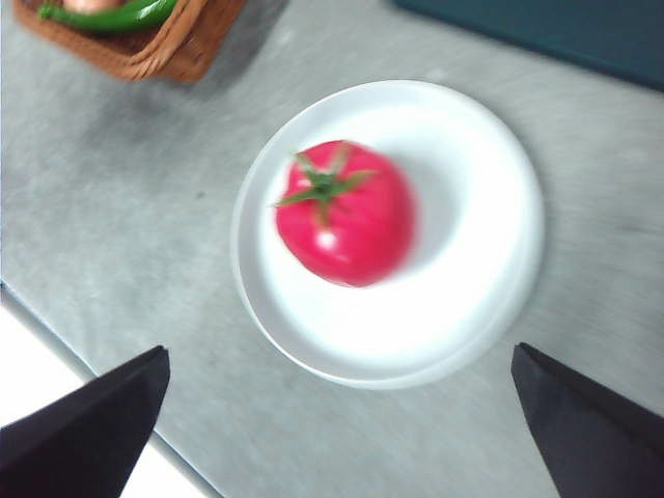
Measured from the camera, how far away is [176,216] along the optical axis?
0.350m

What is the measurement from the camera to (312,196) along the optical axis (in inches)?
9.37

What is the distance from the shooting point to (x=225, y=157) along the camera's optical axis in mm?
348

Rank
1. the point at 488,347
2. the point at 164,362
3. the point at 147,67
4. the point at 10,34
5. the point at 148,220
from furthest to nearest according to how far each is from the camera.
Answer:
1. the point at 10,34
2. the point at 148,220
3. the point at 147,67
4. the point at 488,347
5. the point at 164,362

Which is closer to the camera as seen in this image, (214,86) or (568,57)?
(568,57)

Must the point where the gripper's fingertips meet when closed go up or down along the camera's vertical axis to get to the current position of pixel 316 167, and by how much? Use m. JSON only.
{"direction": "up", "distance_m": 0.072}

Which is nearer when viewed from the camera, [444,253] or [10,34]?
[444,253]

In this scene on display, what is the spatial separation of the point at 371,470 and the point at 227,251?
6.65 inches

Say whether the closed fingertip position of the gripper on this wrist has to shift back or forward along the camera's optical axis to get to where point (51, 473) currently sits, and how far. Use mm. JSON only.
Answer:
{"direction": "back", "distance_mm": 43}

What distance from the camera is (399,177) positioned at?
0.799 feet

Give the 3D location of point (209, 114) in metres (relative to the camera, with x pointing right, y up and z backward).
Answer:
(-0.102, 0.103, -0.363)

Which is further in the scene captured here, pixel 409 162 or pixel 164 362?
pixel 409 162

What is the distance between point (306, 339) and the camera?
28.2 centimetres

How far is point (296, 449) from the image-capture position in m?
0.279

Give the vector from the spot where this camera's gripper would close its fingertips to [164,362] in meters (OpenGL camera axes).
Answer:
(-0.047, 0.000, 0.002)

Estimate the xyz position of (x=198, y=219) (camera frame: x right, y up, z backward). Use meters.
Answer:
(-0.104, 0.021, -0.343)

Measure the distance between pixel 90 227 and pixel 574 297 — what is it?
0.351 meters

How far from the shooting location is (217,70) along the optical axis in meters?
0.372

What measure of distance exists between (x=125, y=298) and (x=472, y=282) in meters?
0.250

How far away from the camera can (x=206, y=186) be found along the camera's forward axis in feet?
1.141

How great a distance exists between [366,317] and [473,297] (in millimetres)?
63

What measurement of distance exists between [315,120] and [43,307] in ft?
0.871

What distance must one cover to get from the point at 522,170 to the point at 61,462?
0.243m

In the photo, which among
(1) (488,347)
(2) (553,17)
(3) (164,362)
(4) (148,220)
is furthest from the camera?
(4) (148,220)

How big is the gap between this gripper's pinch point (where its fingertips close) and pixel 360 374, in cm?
14.5

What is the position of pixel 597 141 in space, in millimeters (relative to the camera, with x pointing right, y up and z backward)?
(143, 59, -261)

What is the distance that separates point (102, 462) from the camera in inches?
3.73
